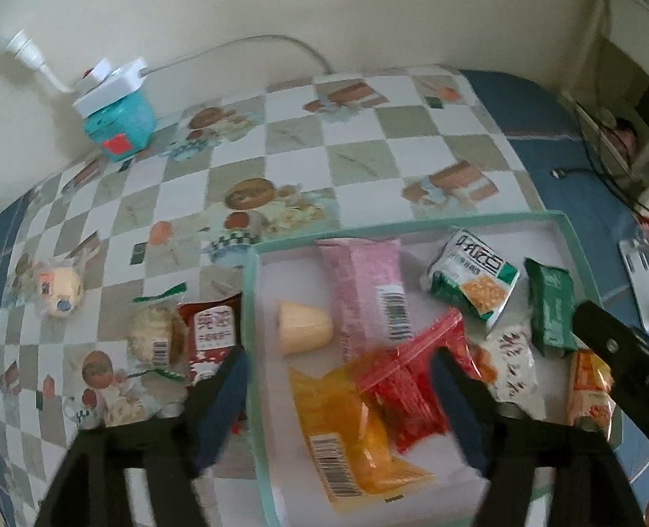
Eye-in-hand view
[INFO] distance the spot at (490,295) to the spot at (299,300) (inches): 6
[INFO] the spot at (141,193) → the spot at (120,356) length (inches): 8
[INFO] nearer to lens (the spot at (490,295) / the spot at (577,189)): spot at (490,295)
